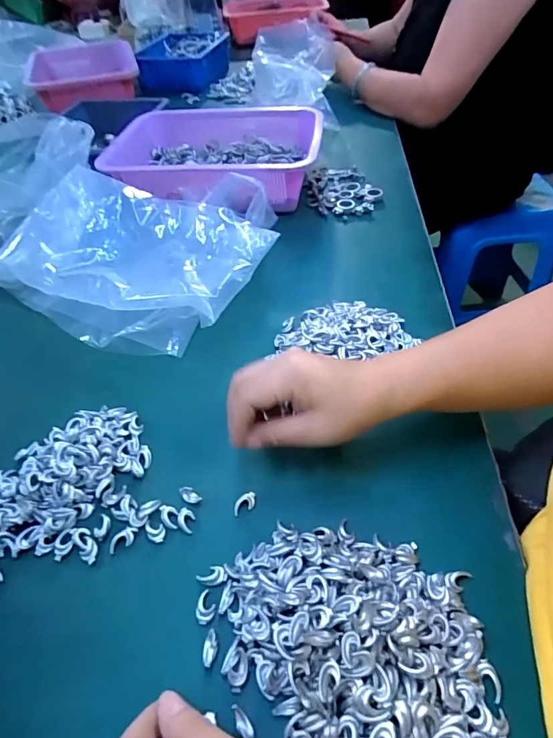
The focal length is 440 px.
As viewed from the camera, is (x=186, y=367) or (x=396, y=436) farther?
(x=186, y=367)

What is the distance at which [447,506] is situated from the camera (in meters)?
0.33

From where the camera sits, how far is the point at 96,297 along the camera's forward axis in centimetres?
47.2

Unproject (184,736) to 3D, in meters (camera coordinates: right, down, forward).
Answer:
(-0.045, 0.179, 0.218)

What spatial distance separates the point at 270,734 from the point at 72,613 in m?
0.15

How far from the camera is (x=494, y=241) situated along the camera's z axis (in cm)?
109.6

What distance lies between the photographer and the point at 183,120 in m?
0.72

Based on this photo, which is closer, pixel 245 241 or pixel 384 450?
pixel 384 450

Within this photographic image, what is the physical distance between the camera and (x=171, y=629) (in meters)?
0.29

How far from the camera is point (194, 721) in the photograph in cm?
22.8

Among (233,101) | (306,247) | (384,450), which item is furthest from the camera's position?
(233,101)

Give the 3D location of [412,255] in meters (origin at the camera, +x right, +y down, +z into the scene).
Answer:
(0.168, -0.140, 0.542)

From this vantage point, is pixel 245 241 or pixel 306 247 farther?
pixel 306 247

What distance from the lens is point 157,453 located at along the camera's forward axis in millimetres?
380

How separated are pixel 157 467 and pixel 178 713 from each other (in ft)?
0.57

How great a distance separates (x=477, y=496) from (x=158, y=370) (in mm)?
313

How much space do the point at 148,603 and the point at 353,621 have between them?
0.459 ft

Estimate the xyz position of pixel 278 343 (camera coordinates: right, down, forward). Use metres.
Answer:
(0.003, -0.027, 0.452)

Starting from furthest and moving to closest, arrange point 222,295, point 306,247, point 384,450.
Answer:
point 306,247
point 222,295
point 384,450

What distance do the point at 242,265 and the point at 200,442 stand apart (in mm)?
189

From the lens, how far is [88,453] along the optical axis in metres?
0.36

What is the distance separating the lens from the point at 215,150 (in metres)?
0.74

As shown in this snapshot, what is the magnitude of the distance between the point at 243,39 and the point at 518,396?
4.360 ft
